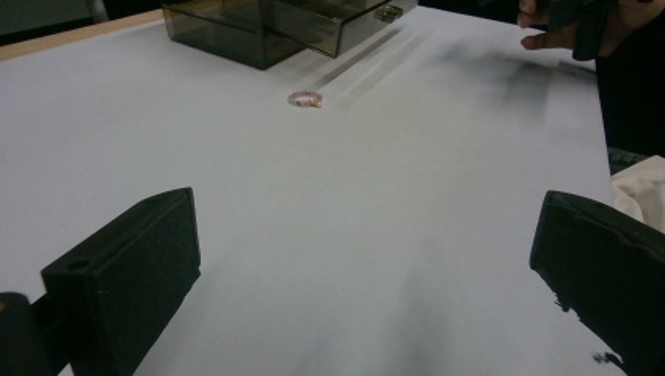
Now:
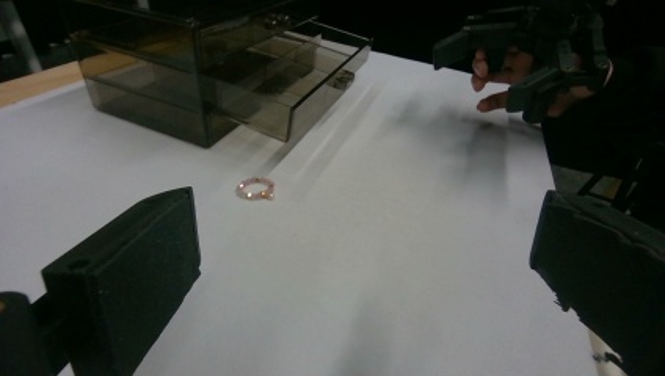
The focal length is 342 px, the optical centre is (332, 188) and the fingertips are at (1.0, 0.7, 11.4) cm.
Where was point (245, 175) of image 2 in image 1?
[296, 89]
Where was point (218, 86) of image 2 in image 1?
[277, 7]
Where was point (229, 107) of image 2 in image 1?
[286, 28]
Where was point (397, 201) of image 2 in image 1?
[435, 116]
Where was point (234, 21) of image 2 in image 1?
out of view
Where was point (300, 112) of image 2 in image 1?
[349, 28]
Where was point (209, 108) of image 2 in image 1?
[268, 29]
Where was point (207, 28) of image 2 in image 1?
out of view
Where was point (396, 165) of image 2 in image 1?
[436, 90]
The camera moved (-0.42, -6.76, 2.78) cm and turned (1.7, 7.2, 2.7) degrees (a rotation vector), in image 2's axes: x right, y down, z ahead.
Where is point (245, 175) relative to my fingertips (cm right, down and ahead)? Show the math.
Same point in image 1: (296, 89)
Lens distortion: small
With the camera's turn undone = (296, 89) rotated by (-1.7, -7.2, -2.7) degrees = (248, 101)
Parallax in y = 101 - 175 = -74 px
Pixels from centre = 101 - 188 = -87 px
Depth = (focal length * move down - pixels from centre * move ahead) / parallax = (342 * (-6.76) - (-87) * 2.78) / (-74) = (-2311.92 - (-241.86)) / (-74) = -2070.06 / (-74) = 28.0 cm
Right of the camera = (x - centre x) * depth / focal length = (245 - 332) * 28.0 / 342 = -7.1 cm
Down from the camera = (y - centre y) * depth / focal length = (175 - 188) * 28.0 / 342 = -1.1 cm
Offset = (right, down, depth) - fingertips = (-7.1, -1.1, 28.0) - (1.0, 0.7, 11.4) = (-8.1, -1.8, 16.6) cm
Would the fingertips close on that exact spot? no
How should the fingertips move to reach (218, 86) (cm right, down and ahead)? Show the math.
Same point in image 1: (277, 7)
Lens distortion: small
With the camera's turn undone = (277, 7) rotated by (-1.7, -7.2, -2.7) degrees = (224, 18)
Parallax in y = 18 - 86 = -68 px
Pixels from centre = 18 - 188 = -170 px
Depth = (focal length * move down - pixels from centre * move ahead) / parallax = (342 * (-6.76) - (-170) * 2.78) / (-68) = (-2311.92 - (-472.6)) / (-68) = -1839.32 / (-68) = 27.0 cm
Right of the camera = (x - centre x) * depth / focal length = (218 - 332) * 27.0 / 342 = -9.0 cm
Down from the camera = (y - centre y) * depth / focal length = (86 - 188) * 27.0 / 342 = -8.1 cm
Offset = (right, down, depth) - fingertips = (-9.0, -8.1, 27.0) - (1.0, 0.7, 11.4) = (-10.0, -8.8, 15.6) cm
Would the fingertips close on that exact spot? no
